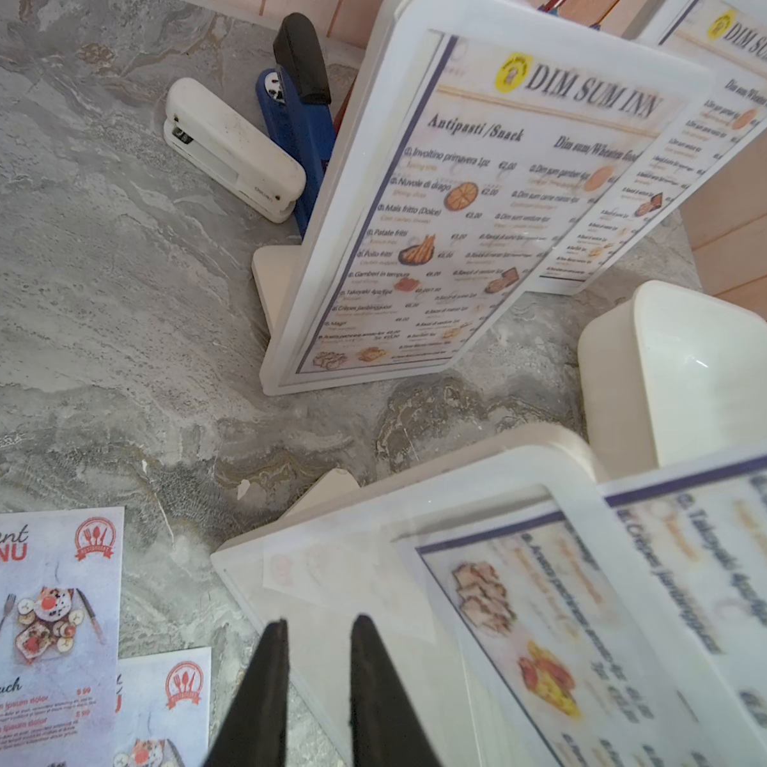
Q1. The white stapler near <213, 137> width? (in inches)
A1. 1.7 inches

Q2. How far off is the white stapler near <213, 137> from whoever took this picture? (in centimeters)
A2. 29.1 centimeters

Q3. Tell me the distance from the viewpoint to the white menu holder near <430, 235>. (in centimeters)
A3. 20.6 centimeters

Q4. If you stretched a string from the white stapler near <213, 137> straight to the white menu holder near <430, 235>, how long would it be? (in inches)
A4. 7.0 inches

